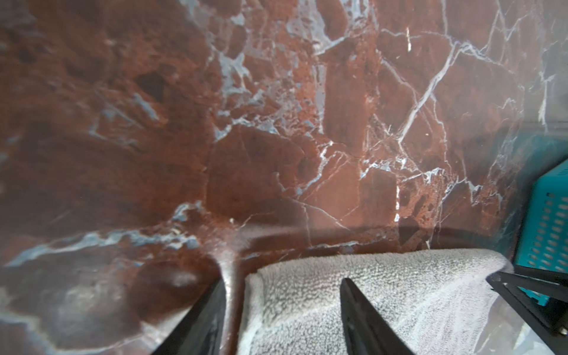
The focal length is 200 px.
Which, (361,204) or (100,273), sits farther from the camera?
(361,204)

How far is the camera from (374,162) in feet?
0.424

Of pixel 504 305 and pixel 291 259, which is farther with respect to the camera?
pixel 504 305

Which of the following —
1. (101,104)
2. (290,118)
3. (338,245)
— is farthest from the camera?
(338,245)

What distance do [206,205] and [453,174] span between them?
8.28 inches

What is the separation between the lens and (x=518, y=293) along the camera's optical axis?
237 mm

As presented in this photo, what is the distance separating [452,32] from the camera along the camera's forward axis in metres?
0.138

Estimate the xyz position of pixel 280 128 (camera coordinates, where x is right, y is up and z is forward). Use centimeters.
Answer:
(-0.1, 2.1, 9.5)

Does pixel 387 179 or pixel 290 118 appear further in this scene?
pixel 387 179

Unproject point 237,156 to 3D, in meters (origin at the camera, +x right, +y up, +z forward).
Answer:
(-0.020, 0.008, 0.088)

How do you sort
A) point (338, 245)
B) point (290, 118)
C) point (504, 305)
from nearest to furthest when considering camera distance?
point (290, 118) → point (338, 245) → point (504, 305)

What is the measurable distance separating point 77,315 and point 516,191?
0.436 m

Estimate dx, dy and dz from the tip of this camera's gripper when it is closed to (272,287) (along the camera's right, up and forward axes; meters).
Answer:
(-0.004, -0.001, 0.006)

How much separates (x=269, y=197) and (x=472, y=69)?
0.192 m

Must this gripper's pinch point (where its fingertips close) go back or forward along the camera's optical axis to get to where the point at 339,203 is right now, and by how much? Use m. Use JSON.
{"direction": "forward", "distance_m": 0.029}

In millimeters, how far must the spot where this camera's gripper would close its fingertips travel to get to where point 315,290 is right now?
25

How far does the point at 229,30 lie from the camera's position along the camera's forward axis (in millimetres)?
77

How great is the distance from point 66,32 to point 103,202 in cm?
5.0

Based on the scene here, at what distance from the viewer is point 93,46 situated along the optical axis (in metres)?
0.061

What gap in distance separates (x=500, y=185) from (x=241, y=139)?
31.9cm

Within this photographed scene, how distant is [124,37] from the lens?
0.211 feet

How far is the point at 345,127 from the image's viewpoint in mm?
113

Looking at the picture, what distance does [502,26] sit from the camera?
0.547 ft

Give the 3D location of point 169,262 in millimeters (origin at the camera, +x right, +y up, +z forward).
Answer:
(-48, -34, 85)

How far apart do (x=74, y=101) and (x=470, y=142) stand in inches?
10.45

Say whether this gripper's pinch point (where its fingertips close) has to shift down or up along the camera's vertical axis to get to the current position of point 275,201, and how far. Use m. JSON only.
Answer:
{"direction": "up", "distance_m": 0.039}

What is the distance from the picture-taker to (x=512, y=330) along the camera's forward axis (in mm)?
446
